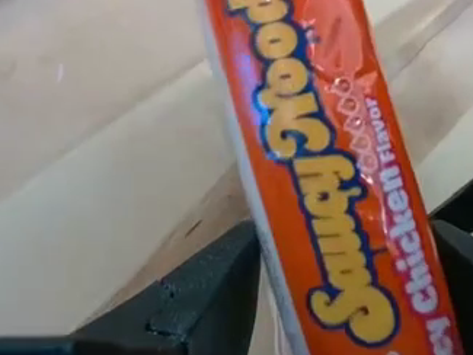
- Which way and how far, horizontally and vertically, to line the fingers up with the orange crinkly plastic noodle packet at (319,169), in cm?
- Left 0.7 centimeters, up 2.8 centimeters
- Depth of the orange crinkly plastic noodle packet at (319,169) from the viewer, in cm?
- Around 7.6 centimeters
